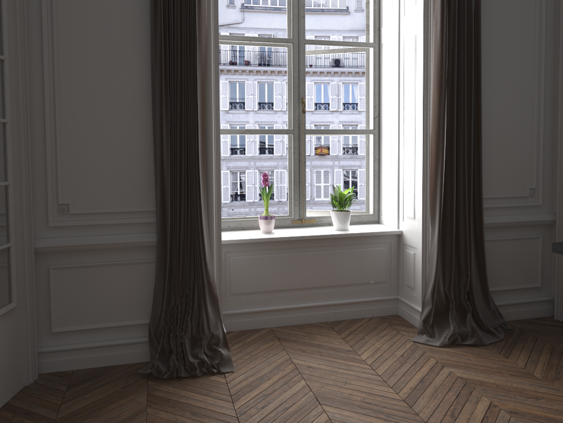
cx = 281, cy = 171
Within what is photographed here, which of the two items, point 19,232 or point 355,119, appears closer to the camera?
point 19,232

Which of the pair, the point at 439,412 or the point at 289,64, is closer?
the point at 439,412

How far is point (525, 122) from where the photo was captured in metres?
3.77

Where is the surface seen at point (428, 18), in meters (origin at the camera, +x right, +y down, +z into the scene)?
(1.06, -1.10, 3.50)

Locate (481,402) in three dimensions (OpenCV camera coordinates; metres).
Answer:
(1.06, 1.22, 2.57)

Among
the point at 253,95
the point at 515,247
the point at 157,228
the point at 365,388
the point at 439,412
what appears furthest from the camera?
the point at 253,95

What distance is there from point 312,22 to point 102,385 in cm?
551

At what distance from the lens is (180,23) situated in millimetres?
3025

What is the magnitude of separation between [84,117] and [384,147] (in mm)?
2370

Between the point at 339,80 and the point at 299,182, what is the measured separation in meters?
3.33

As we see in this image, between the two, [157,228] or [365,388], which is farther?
[157,228]

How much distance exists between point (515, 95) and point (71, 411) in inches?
143

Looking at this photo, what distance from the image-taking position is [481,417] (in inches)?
95.6

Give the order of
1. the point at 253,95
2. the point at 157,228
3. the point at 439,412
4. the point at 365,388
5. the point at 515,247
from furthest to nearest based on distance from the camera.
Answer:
the point at 253,95 → the point at 515,247 → the point at 157,228 → the point at 365,388 → the point at 439,412

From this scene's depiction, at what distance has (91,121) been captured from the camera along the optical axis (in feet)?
9.77

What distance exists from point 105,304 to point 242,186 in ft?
12.8

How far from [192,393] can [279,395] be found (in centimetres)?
48

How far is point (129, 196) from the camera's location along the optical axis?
3.06 metres

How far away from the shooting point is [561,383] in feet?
9.10

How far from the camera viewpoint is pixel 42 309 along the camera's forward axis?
9.69ft

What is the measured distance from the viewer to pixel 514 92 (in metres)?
3.73

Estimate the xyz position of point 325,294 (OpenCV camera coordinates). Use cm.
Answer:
(34, 95, 379)

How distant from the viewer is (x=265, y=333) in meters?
3.55
